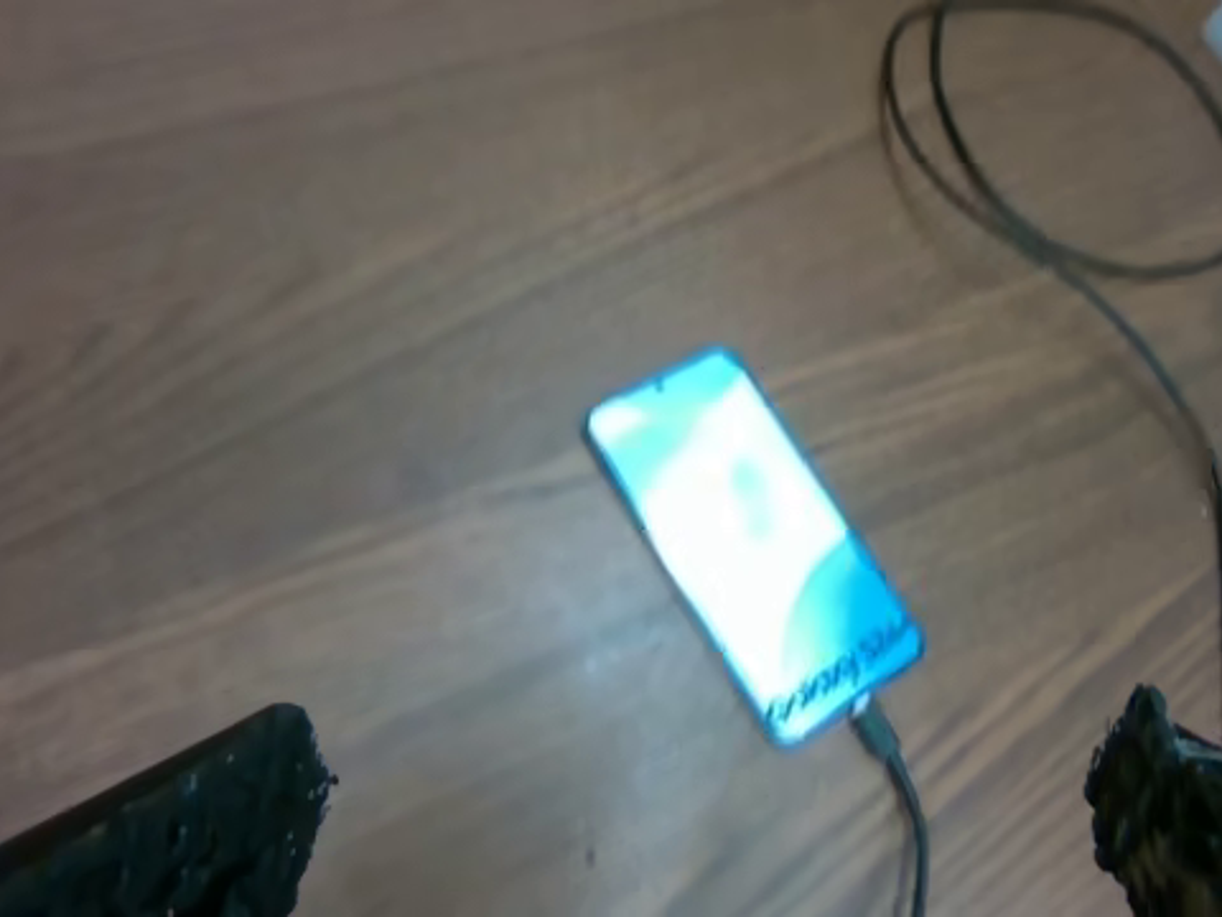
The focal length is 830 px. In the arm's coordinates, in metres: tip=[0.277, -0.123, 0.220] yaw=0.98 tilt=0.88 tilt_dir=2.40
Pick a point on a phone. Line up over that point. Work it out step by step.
Phone: at (759, 548)
Going straight down, the gripper lands at: (609, 794)
Error right in the image: about 0.054 m
Error up in the image: about 0.093 m
Image right, in the arm's axes = (cos(yaw), sin(yaw)) = (cos(0.98), sin(0.98)) = (0.557, 0.830)
Image up, in the arm's axes = (-sin(yaw), cos(yaw)) = (-0.830, 0.557)
Move = error right * image right + error up * image up = 0.054 * (0.557, 0.830) + 0.093 * (-0.830, 0.557) = (-0.047, 0.097) m
New position = tip + move = (0.277, -0.123) + (-0.047, 0.097) = (0.230, -0.026) m
Distance to move = sqrt((-0.047)^2 + 0.097^2) = 0.108 m
Lined up to begin with (within 0.02 m)? 0.108 >= 0.02, so no
